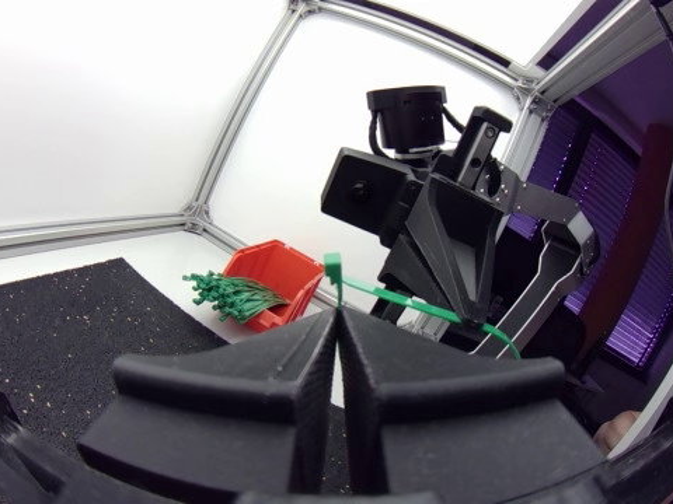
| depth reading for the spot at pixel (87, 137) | 42 cm |
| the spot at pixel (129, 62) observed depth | 41 cm |
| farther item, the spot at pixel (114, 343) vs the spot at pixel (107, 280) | The spot at pixel (107, 280) |
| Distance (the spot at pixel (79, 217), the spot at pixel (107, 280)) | 19 cm |
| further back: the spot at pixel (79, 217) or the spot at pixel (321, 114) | The spot at pixel (321, 114) |
